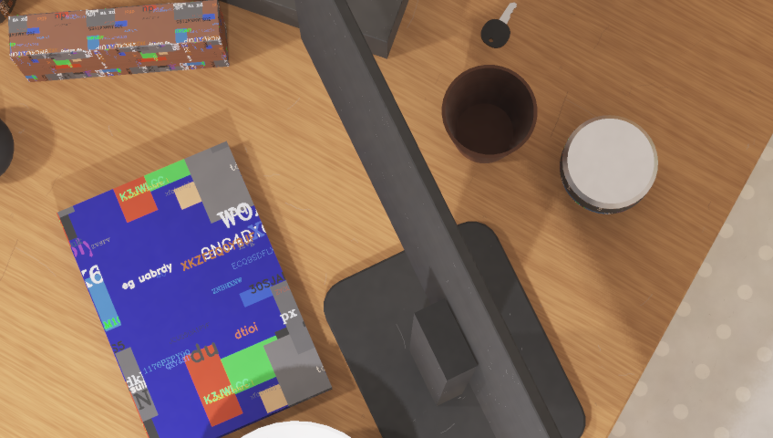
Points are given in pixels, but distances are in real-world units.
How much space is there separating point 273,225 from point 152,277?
0.12 m

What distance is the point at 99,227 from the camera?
1.57 m

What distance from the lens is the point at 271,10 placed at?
159.8 centimetres

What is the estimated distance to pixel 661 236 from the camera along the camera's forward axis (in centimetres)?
159.2

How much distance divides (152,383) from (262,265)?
0.14 meters

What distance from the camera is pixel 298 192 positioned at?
1.60 m

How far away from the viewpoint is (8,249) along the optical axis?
5.216ft

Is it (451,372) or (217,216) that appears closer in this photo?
(451,372)

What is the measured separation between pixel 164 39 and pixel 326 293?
26.5 centimetres

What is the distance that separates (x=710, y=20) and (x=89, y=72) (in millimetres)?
569

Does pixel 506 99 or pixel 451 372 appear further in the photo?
pixel 506 99

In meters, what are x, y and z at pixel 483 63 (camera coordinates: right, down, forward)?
(0.089, -0.142, 1.620)

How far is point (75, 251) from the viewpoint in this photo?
1.57m

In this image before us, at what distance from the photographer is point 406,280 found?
1.57 meters

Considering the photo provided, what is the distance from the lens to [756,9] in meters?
1.63

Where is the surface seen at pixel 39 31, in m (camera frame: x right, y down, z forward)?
(-0.301, -0.162, 1.534)

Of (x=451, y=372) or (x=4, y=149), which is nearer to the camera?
(x=451, y=372)
